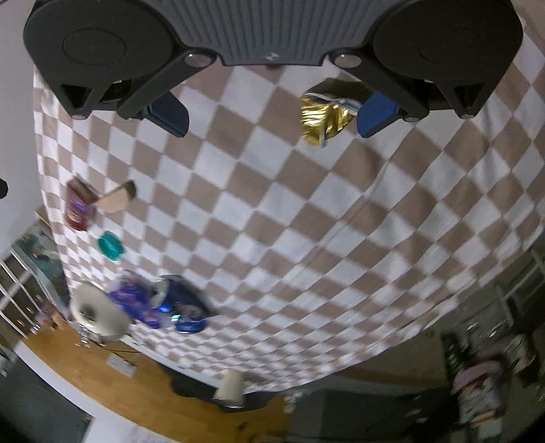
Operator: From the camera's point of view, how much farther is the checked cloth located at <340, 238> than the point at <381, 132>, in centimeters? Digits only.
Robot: 6.6
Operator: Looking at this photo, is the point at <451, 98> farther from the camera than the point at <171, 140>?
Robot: No
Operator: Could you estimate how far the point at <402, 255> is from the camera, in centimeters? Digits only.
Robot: 25.1
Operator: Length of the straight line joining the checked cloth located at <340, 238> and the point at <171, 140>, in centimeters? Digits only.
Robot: 19.8
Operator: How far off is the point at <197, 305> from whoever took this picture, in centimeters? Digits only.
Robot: 36.3
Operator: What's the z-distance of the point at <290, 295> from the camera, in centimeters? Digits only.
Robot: 32.5
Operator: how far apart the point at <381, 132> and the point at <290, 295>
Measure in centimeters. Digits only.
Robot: 24.0
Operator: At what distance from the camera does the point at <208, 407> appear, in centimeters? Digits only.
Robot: 105.1
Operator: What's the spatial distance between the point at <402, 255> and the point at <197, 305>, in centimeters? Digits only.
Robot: 30.6
